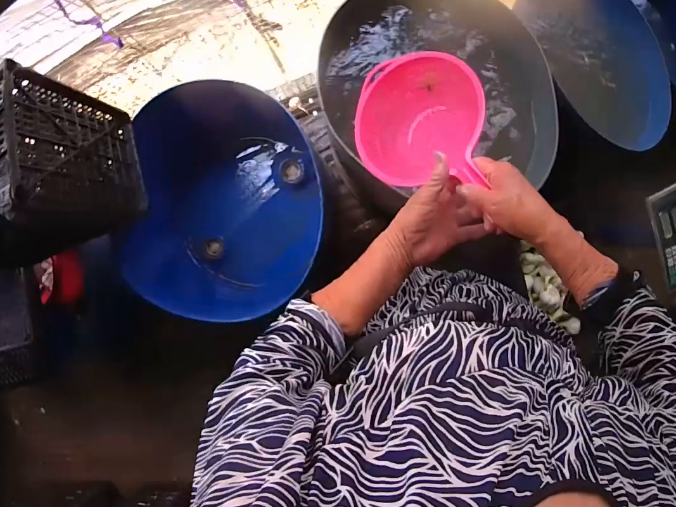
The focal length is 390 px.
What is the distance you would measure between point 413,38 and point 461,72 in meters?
0.560

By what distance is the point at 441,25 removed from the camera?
0.886 meters

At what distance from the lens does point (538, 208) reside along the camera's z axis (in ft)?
1.156

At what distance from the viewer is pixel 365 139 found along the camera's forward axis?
55.9cm

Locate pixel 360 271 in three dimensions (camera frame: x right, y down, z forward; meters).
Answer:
(0.024, 0.019, 0.413)

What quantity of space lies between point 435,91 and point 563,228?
303mm

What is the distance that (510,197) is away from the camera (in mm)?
367

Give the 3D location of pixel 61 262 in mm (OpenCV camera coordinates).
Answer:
(-889, 50, 1030)

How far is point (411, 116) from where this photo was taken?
0.567 meters

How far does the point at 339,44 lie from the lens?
0.881 metres

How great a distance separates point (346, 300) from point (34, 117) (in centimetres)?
62.4

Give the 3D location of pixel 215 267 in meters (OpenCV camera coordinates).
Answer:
(-0.403, 0.050, 1.238)

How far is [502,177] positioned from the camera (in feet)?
1.247

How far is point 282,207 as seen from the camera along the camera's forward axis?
1.238 metres

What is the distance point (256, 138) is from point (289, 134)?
0.113m

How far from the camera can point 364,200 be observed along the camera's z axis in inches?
49.24
